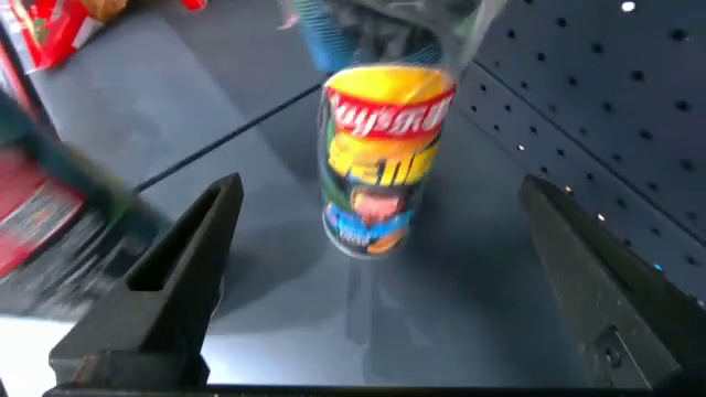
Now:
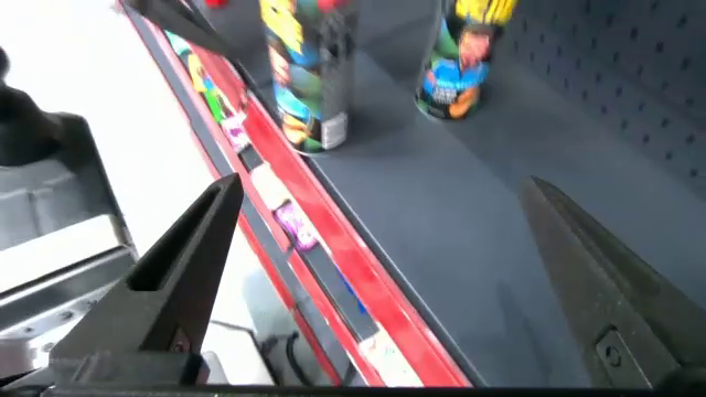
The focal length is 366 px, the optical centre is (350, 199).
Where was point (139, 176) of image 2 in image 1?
hidden
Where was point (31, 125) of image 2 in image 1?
out of view
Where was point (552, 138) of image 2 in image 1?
[522, 267]
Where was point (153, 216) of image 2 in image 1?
hidden
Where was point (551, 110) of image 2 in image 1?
[521, 215]
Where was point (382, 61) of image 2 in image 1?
[284, 147]
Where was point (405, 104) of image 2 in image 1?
[311, 225]
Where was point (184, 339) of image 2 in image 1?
on the gripper
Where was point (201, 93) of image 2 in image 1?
hidden
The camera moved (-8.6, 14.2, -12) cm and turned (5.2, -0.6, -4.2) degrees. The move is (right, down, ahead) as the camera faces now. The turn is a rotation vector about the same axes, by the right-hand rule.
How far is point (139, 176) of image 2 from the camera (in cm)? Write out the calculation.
In image 1: hidden, so can't triangulate
Estimated depth ~ 138.0 cm
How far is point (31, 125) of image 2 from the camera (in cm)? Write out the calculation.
In image 1: out of view, so can't triangulate
Estimated depth ~ 45.0 cm
